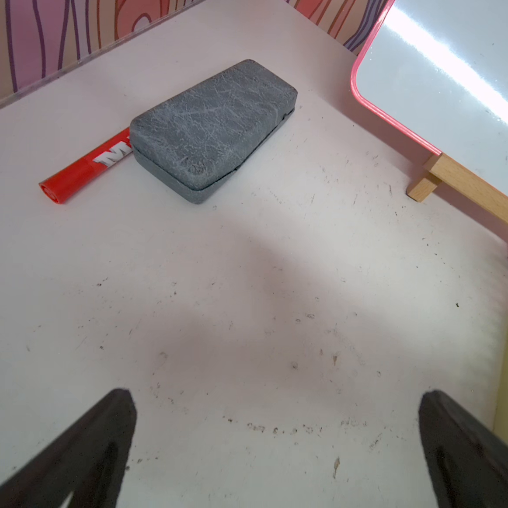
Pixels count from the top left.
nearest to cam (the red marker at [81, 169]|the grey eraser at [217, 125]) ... red marker
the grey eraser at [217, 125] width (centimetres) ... 7.3
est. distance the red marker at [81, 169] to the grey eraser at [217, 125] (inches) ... 4.0
